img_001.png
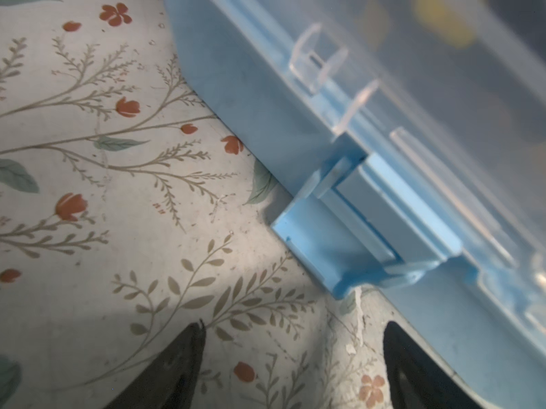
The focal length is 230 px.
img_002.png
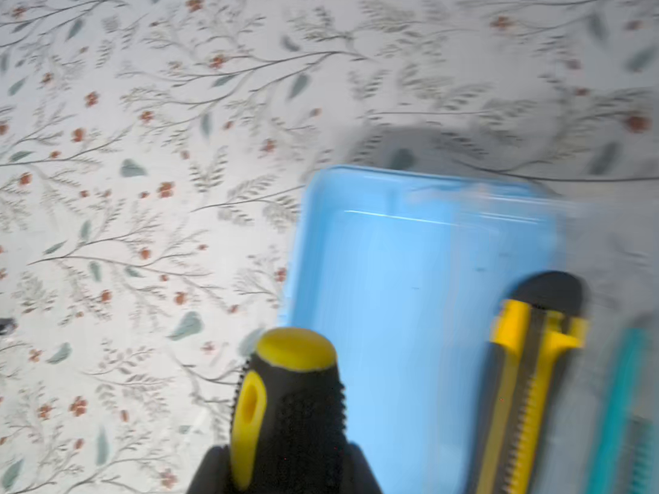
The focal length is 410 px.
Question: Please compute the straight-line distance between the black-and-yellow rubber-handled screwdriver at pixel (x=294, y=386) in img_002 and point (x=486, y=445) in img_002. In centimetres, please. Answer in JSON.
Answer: {"estimate_cm": 18.3}

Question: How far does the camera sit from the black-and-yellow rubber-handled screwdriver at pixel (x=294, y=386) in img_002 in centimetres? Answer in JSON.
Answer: {"estimate_cm": 7.5}

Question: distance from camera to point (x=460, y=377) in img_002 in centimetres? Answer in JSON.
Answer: {"estimate_cm": 30.8}

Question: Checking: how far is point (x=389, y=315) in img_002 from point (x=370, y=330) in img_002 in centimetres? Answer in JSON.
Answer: {"estimate_cm": 1.9}

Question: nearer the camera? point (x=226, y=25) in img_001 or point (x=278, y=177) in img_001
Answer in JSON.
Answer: {"estimate": "point (x=226, y=25) in img_001"}

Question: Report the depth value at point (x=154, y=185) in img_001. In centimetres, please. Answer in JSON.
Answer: {"estimate_cm": 11.9}

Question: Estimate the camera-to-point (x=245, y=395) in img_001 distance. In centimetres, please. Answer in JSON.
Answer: {"estimate_cm": 10.0}

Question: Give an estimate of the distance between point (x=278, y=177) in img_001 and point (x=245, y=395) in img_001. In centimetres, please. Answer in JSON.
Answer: {"estimate_cm": 9.5}

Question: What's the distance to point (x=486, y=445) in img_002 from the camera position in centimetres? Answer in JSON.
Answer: {"estimate_cm": 22.0}

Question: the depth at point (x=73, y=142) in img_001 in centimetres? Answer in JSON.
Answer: {"estimate_cm": 11.9}

